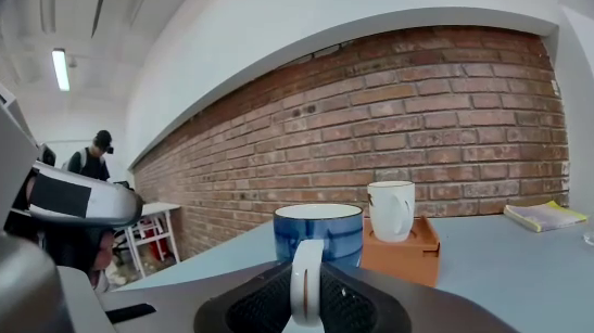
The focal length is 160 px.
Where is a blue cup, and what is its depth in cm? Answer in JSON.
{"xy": [338, 225], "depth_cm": 11.2}
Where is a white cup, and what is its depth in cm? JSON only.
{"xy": [391, 200], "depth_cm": 21.7}
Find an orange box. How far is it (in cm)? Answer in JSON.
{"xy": [413, 259], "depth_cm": 19.7}
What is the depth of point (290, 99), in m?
0.667
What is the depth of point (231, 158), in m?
0.883
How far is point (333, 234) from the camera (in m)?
0.111
